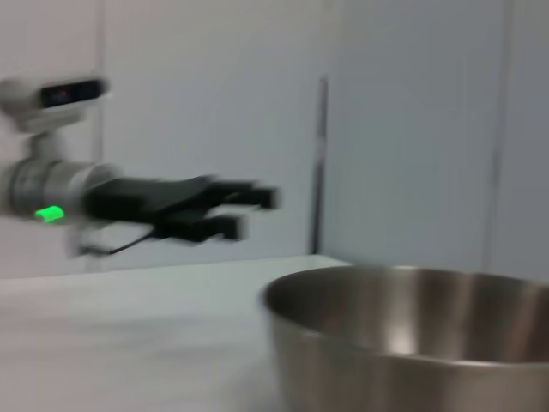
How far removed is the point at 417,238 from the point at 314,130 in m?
0.325

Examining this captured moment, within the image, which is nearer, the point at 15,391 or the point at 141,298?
the point at 15,391

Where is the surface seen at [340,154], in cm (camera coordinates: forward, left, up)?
(100.9, -11.6, 10.2)

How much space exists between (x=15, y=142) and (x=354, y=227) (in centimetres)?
58.7

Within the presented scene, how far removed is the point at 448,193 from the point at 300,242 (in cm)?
36.8

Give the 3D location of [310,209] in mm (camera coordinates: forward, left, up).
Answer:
(1056, -62, -4)

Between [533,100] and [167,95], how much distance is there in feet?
1.858

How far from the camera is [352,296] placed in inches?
17.65

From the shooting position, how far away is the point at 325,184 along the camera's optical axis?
1.053m

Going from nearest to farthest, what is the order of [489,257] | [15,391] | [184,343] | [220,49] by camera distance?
[15,391]
[184,343]
[489,257]
[220,49]

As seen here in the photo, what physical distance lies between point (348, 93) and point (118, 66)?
1.351 feet

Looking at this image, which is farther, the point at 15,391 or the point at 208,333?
the point at 208,333

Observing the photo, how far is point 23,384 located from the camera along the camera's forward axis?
1.489 ft

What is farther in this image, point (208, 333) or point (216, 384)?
point (208, 333)

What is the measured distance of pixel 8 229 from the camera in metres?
0.807

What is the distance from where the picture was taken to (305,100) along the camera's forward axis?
102.4 cm

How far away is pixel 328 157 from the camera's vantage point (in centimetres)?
104.2

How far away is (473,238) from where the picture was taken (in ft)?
2.427

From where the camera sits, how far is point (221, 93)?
940mm

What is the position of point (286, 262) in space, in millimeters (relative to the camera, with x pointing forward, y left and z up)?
(1019, -13, -108)

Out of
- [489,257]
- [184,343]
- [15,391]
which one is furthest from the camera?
[489,257]

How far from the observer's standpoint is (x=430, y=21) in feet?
2.597

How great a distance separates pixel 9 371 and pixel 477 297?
420 millimetres
